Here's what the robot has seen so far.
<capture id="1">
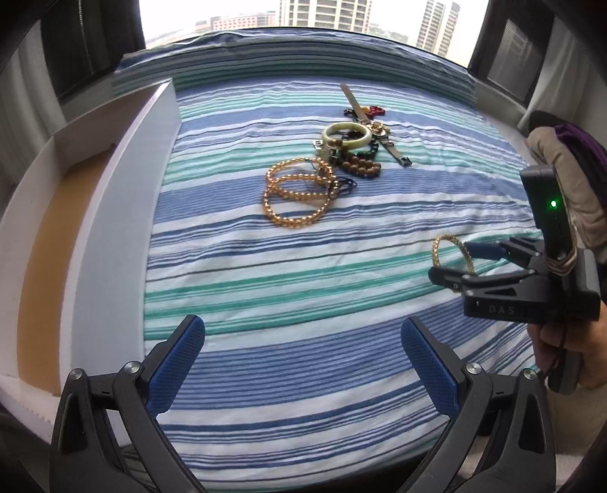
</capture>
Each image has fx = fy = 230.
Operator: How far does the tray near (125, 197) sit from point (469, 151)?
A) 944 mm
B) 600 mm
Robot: B
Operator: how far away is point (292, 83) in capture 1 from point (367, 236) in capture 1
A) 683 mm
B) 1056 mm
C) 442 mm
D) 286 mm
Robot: C
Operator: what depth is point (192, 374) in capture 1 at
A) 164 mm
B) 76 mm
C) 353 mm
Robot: A
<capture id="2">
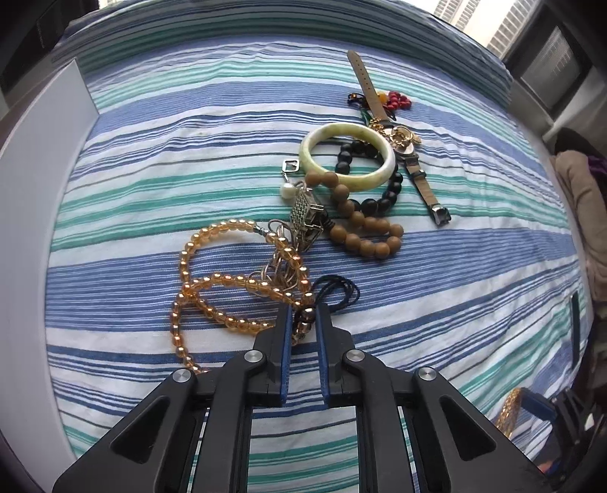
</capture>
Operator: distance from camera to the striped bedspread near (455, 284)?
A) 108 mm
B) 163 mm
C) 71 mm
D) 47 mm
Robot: B
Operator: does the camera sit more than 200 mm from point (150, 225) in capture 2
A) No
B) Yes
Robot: A
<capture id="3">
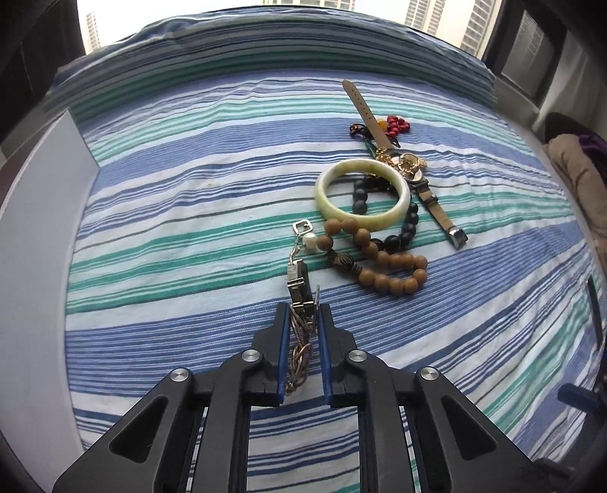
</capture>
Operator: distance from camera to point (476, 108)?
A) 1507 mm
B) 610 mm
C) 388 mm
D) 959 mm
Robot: C
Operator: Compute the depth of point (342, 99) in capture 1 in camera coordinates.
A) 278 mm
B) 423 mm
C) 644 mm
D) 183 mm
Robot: B
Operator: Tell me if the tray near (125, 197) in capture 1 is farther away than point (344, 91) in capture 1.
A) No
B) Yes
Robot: A
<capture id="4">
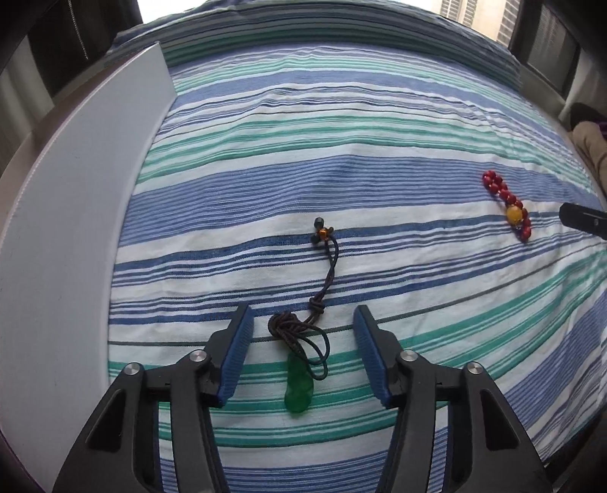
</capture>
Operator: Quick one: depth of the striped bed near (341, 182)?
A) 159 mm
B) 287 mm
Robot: A
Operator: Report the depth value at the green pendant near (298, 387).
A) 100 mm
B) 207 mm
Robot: A
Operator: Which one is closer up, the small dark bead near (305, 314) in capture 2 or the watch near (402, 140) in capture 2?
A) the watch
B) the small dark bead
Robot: B
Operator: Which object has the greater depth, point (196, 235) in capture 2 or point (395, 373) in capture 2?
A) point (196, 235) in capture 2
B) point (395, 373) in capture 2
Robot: A
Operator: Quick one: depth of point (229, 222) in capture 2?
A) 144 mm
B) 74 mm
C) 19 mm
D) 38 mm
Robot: A
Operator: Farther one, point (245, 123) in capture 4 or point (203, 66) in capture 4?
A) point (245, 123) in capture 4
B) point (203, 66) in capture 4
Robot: B
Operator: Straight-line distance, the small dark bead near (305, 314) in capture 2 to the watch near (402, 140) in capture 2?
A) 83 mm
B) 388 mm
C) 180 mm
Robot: C
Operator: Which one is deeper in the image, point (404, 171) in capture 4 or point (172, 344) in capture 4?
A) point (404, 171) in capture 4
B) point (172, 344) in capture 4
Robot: A
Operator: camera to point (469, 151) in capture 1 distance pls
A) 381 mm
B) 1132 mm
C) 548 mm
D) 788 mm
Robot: A
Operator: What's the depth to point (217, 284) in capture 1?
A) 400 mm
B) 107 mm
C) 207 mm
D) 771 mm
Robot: C
